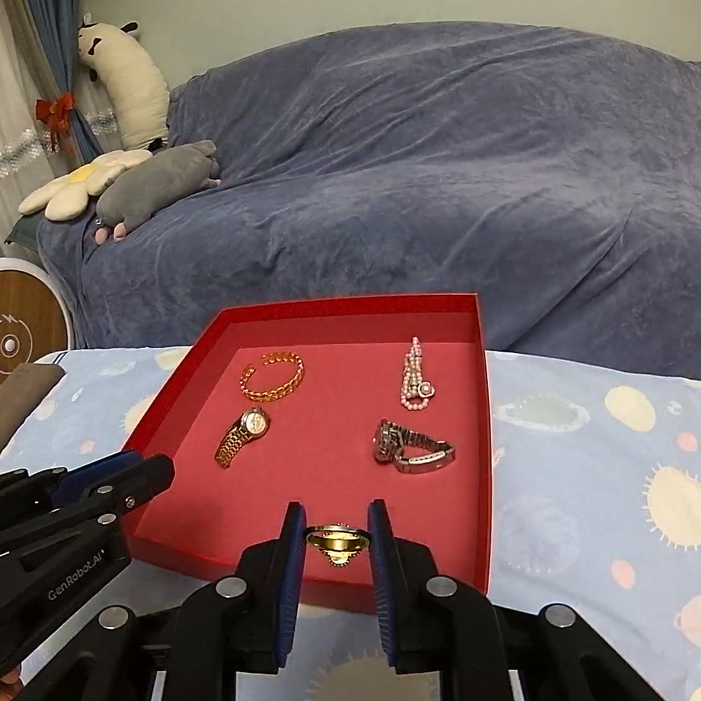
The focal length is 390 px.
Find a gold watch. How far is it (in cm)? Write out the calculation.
Location: (251, 426)
Endpoints: (215, 458), (265, 413)
Size in the image = √((265 - 215)² + (458 - 413)²) = 67 px
Actual size ≈ 5.2 cm
Depth = focal length × actual size / size in the image = 390 × 5.2 / 67 = 30.3 cm
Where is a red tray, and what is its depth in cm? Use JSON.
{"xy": [315, 458], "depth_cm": 27.8}
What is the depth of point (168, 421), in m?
0.297
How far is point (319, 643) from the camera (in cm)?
18.4
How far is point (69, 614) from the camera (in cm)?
8.4
